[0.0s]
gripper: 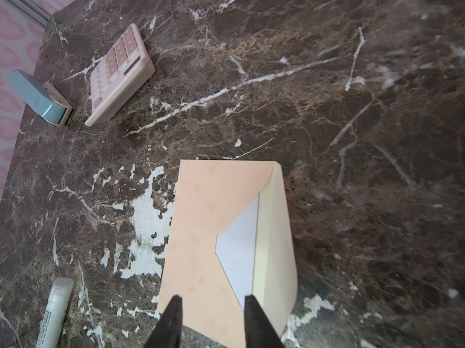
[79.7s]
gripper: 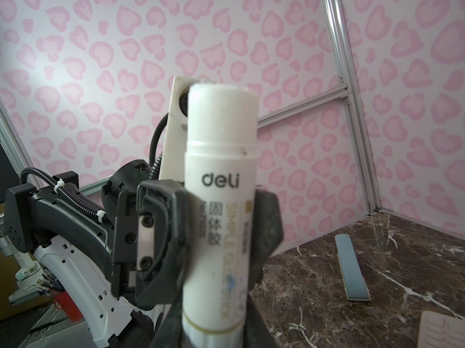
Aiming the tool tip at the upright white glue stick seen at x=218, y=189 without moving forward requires 0.00m right and 0.06m up.
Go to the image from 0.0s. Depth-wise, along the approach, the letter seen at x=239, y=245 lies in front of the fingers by 0.08m.
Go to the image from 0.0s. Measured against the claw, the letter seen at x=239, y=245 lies right.
